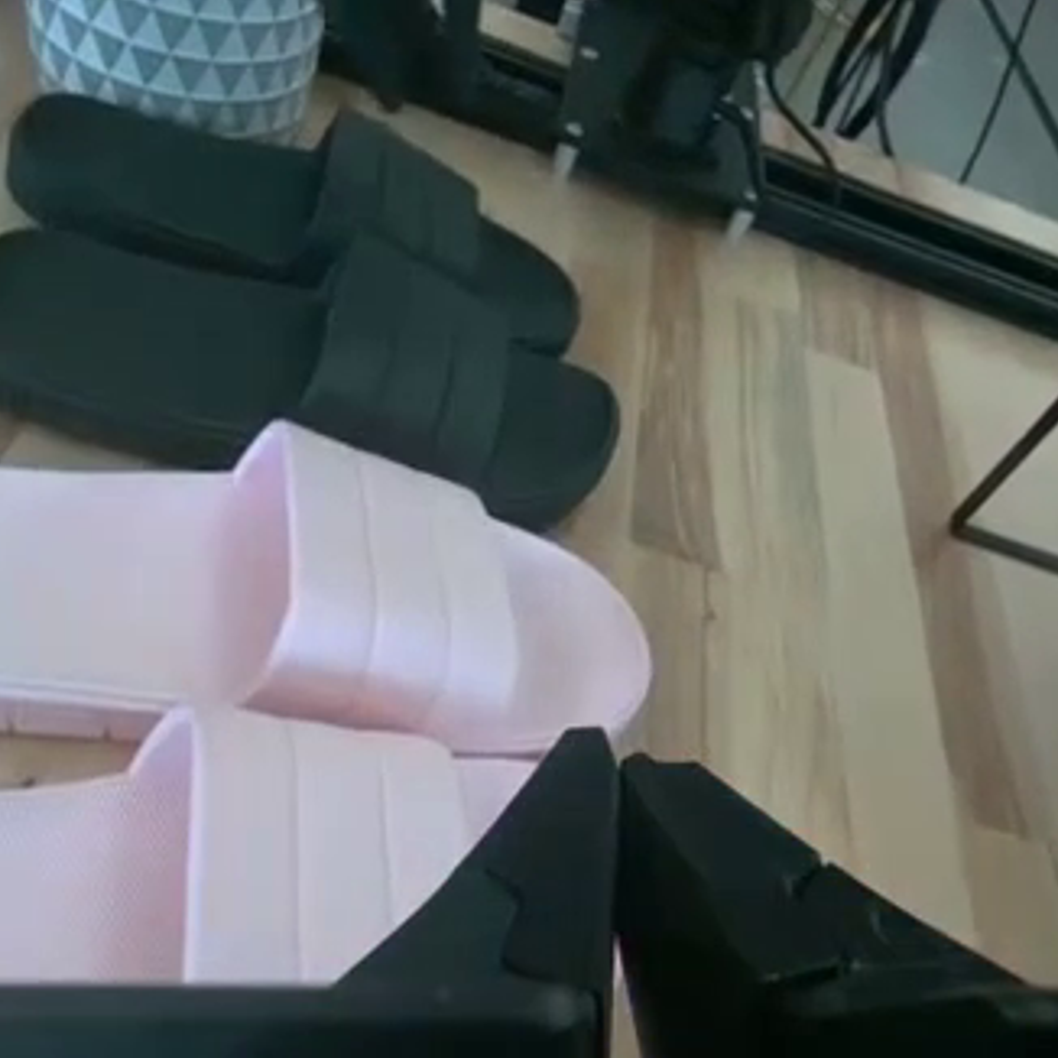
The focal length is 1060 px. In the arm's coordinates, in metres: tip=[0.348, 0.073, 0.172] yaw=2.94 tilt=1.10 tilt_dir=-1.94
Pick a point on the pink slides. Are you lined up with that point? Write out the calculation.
Pink slides: at (219, 598)
Spot straight below the gripper: below the picture
Error right in the picture ≈ -0.048 m
Error up in the picture ≈ 0.142 m
Picture right, in the arm's axes = (cos(yaw), sin(yaw)) = (cos(2.94), sin(2.94)) = (-0.980, 0.200)
Picture up, in the arm's axes = (-sin(yaw), cos(yaw)) = (-0.200, -0.980)
Move = error right · picture right + error up · picture up = -0.048 · (-0.980, 0.200) + 0.142 · (-0.200, -0.980) = (0.019, -0.149) m
New position = tip + move = (0.348, 0.073) + (0.019, -0.149) = (0.367, -0.076) m
Distance to move = √(0.019² + (-0.149)²) = 0.150 m
Lined up (within 0.02 m)? 0.150 ≥ 0.02, so no
